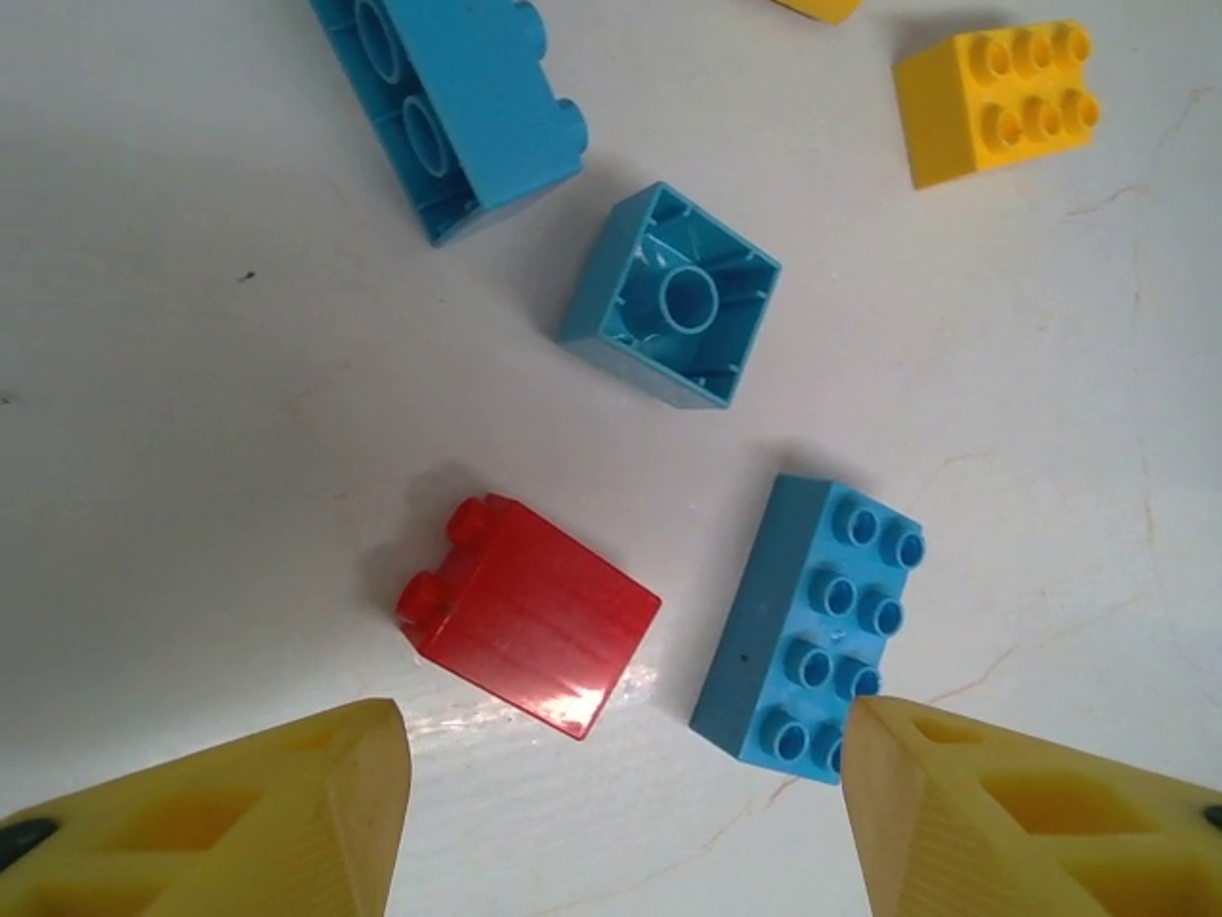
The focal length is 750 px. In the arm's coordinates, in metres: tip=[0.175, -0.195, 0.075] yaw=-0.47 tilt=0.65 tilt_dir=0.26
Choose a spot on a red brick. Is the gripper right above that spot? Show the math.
Red brick: pixel (529, 616)
Where the gripper would land: (498, 647)
Offset right in the picture ≈ 0.006 m
Offset up in the picture ≈ 0.005 m
Picture right, in the arm's axes = (cos(yaw), sin(yaw)) = (cos(-0.47), sin(-0.47)) = (0.892, -0.453)
Picture up, in the arm's axes = (-sin(yaw), cos(yaw)) = (0.453, 0.892)
Move = offset right × picture right + offset up × picture up = 0.006 × (0.892, -0.453) + 0.005 × (0.453, 0.892) = (0.008, 0.002) m
Goal = tip + move = (0.175, -0.195) + (0.008, 0.002) = (0.183, -0.193) m
Length of the move = √(0.008² + 0.002²) = 0.008 m
Lined up (within 0.02 m)? 0.008 < 0.02, so yes
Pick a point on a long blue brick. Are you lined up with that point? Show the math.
Long blue brick: pixel (812, 623)
Where the gripper would land: (498, 647)
Offset right in the picture ≈ 0.071 m
Offset up in the picture ≈ -0.004 m
Picture right, in the arm's axes = (cos(yaw), sin(yaw)) = (cos(-0.47), sin(-0.47)) = (0.892, -0.453)
Picture up, in the arm's axes = (-sin(yaw), cos(yaw)) = (0.453, 0.892)
Move = offset right × picture right + offset up × picture up = 0.071 × (0.892, -0.453) + (-0.004) × (0.453, 0.892) = (0.062, -0.036) m
Goal = tip + move = (0.175, -0.195) + (0.062, -0.036) = (0.237, -0.231) m
Length of the move = √(0.062² + (-0.036)²) = 0.072 m
Lined up (within 0.02 m)? 0.072 ≥ 0.02, so no
